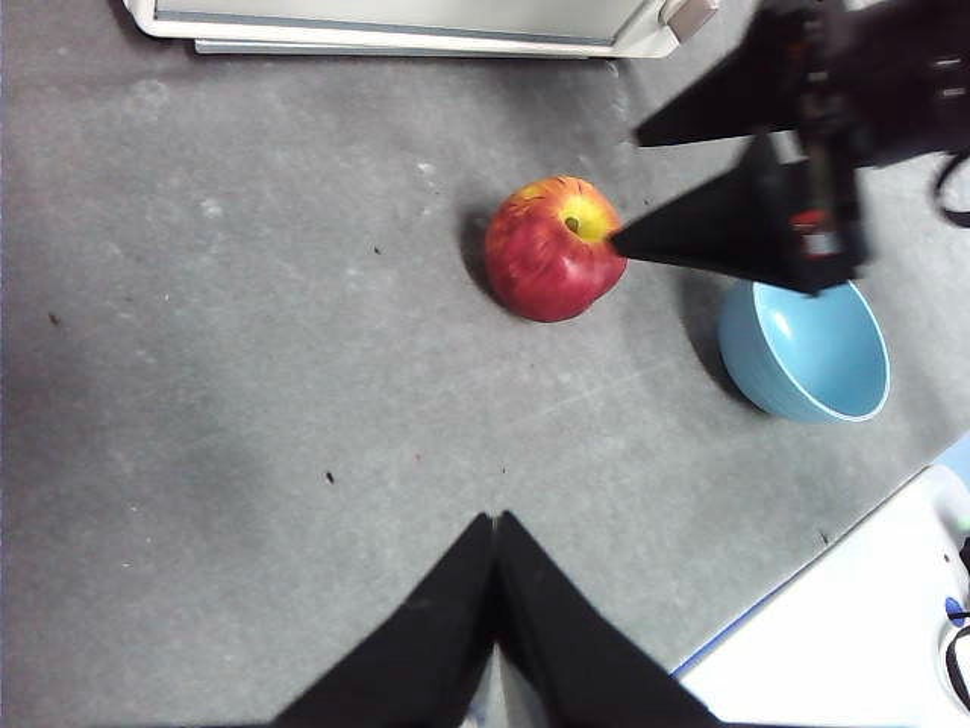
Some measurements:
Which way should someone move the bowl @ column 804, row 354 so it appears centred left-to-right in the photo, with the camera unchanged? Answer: Left
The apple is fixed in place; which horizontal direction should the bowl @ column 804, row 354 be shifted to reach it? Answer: Left
